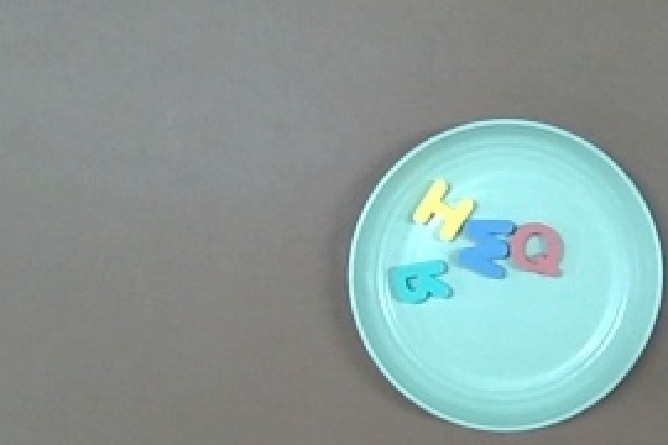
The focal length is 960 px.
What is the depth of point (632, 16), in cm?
61.7
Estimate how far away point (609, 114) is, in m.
0.624
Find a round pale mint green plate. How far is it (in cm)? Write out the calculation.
Pixel: (515, 352)
Edge pixels: (350, 274), (661, 274)
Size in the image = 661 - 350 = 311 px
True size ~ 20.0 cm
Distance = focal length * true size / size in the image = 960 * 20.0 / 311 = 61.7 cm
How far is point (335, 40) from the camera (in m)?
0.624
